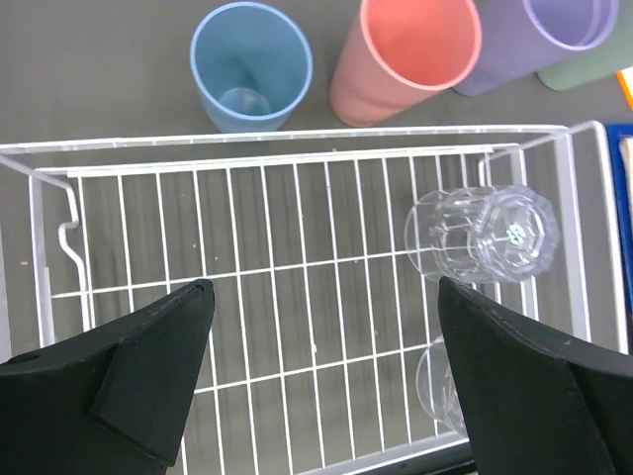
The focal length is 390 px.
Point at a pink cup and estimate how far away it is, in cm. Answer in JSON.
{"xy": [409, 49], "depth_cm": 32.4}
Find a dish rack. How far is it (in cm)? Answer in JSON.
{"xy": [326, 322], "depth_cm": 36.0}
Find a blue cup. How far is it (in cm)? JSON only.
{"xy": [249, 54], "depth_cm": 29.7}
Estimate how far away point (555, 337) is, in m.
0.087
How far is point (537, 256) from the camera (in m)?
0.268
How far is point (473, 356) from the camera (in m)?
0.112
